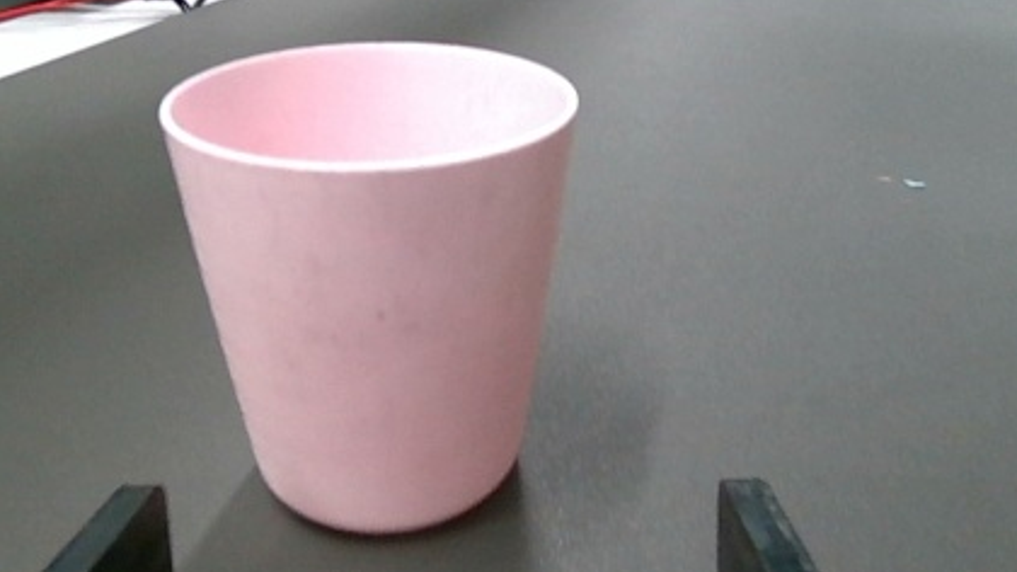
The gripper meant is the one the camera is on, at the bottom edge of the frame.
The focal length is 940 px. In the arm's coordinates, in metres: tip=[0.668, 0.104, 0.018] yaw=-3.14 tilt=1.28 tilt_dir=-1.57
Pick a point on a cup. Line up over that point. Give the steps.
Cup: at (374, 187)
Spot straight below the gripper: (450, 547)
Error right in the image ≈ -0.009 m
Error up in the image ≈ 0.003 m
Image right, in the arm's axes = (cos(yaw), sin(yaw)) = (cos(-3.14), sin(-3.14)) = (-1.000, -0.002)
Image up, in the arm's axes = (-sin(yaw), cos(yaw)) = (0.002, -1.000)
Move = error right * image right + error up * image up = -0.009 * (-1.000, -0.002) + 0.003 * (0.002, -1.000) = (0.009, -0.003) m
New position = tip + move = (0.668, 0.104) + (0.009, -0.003) = (0.677, 0.101) m
Length of the move = sqrt(0.009^2 + (-0.003)^2) = 0.009 m
Already lined up (within 0.02 m)? 0.009 < 0.02, so yes
